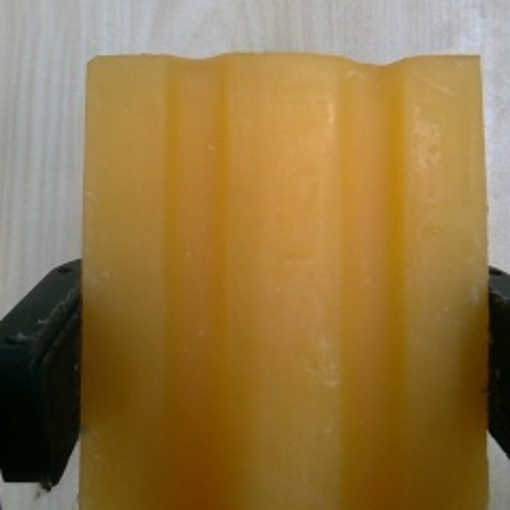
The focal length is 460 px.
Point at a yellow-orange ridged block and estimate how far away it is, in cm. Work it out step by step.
Location: (285, 279)
Edges: (83, 282), (485, 282)
Size in the image = 485 - 83 = 402 px
Real size ≈ 6.5 cm
Distance from the camera = focal length * real size / size in the image = 460 * 6.5 / 402 = 7.4 cm
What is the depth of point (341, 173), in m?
0.07
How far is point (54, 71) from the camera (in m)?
0.18
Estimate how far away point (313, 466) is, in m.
0.07
